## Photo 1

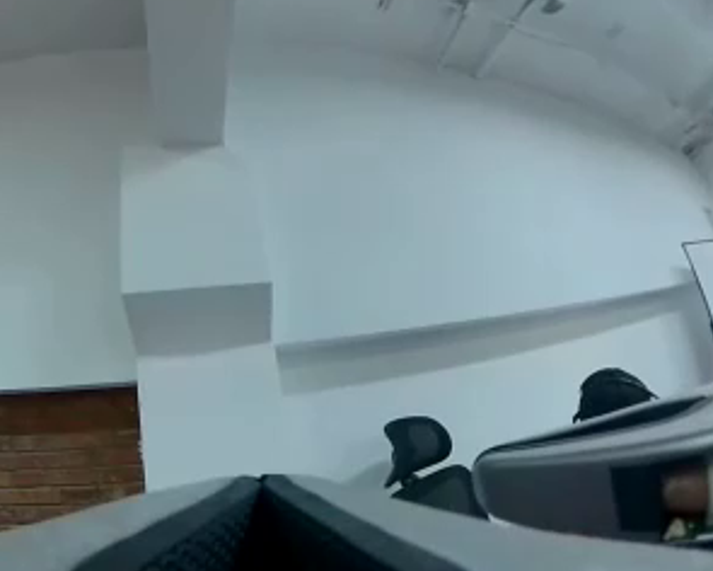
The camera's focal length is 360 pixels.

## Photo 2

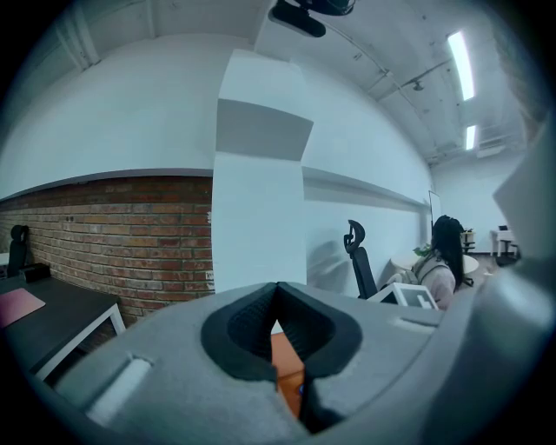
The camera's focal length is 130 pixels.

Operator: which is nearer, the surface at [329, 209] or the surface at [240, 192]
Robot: The surface at [240, 192].
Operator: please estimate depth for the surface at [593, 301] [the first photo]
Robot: About 1.87 metres.
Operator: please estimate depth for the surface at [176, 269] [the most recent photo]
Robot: About 0.57 metres.
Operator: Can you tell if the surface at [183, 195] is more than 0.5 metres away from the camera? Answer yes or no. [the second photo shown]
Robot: Yes.
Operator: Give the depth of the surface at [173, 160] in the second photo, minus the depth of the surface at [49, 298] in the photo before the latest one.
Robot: -0.42 metres.
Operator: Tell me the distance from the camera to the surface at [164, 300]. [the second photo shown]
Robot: About 0.52 metres.
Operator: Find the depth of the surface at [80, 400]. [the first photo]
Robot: About 0.93 metres.
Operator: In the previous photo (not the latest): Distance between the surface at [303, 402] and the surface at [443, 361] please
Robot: About 0.62 metres.
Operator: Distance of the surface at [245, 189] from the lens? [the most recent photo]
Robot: About 0.54 metres.
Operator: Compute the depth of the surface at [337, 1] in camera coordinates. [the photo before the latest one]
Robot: About 1.71 metres.
